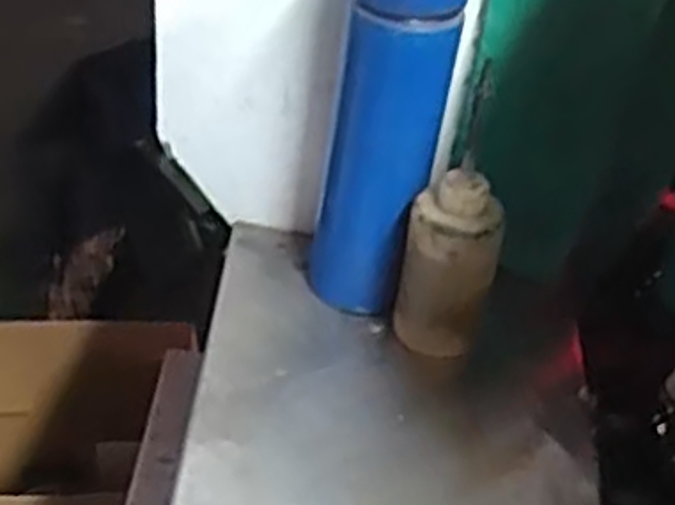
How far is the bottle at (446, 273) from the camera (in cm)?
64.7
